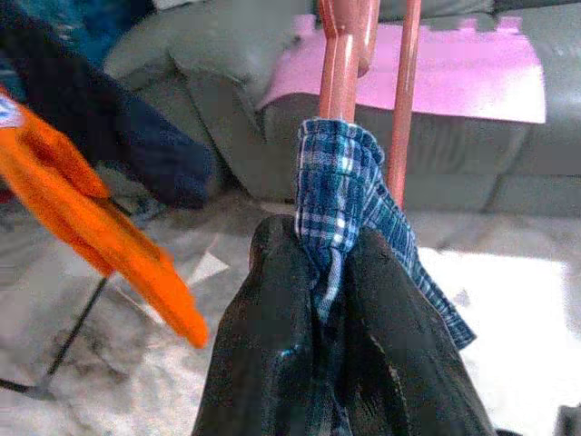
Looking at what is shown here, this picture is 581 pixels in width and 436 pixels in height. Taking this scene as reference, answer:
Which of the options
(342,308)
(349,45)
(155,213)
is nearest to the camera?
(342,308)

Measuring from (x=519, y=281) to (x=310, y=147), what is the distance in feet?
3.303

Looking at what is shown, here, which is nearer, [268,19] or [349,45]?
[349,45]

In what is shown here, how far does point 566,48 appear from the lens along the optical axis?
2.691 ft

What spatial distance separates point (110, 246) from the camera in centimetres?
50.6

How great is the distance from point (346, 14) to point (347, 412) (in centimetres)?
9.2

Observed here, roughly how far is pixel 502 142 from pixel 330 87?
807mm

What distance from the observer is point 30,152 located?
0.458 metres

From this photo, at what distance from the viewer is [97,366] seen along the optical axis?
933mm

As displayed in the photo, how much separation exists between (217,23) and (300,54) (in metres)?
0.212

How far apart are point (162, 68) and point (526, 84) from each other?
31.41 inches

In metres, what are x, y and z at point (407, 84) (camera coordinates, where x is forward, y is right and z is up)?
(0.188, 0.060, 0.069)

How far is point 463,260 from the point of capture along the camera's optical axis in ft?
3.130

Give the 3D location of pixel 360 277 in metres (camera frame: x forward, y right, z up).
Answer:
(0.068, 0.013, -0.011)

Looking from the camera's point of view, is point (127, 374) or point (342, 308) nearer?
point (342, 308)

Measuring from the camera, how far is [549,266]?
2.973 feet

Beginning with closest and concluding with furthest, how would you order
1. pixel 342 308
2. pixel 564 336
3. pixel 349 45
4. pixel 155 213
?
pixel 342 308 < pixel 349 45 < pixel 564 336 < pixel 155 213

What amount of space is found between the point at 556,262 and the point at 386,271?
1068 millimetres

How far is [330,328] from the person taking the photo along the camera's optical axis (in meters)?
0.071

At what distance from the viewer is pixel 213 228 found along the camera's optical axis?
3.814ft

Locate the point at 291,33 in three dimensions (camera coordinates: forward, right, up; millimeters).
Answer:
(992, 2, 499)

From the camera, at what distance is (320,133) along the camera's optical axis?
76 mm

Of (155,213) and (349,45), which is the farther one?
(155,213)
